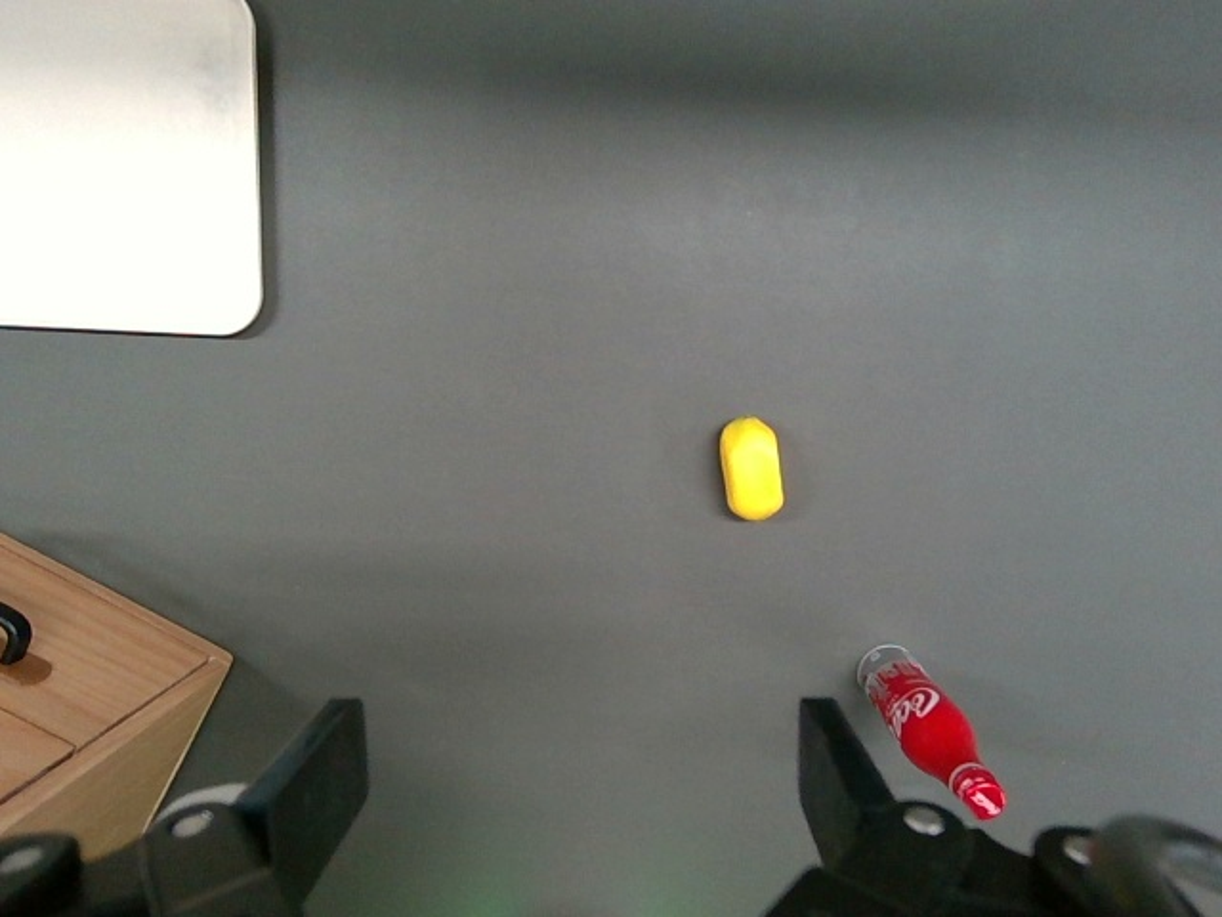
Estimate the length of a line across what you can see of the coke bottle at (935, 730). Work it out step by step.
Physical span ≈ 5.1 cm
Opposite edges: (909, 755), (960, 709)
Apparent span = √((960 − 909)² + (755 − 709)²) = 69 px
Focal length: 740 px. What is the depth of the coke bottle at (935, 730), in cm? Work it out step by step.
Depth = focal length × physical span ÷ apparent span = 740 × 5.1 ÷ 69 = 54.7 cm
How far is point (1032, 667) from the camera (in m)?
0.636
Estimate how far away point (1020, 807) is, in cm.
65.7
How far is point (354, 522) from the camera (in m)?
0.620
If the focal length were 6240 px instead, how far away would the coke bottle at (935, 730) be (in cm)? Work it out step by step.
Depth = focal length × physical span ÷ apparent span = 6240 × 5.1 ÷ 69 = 461.2 cm
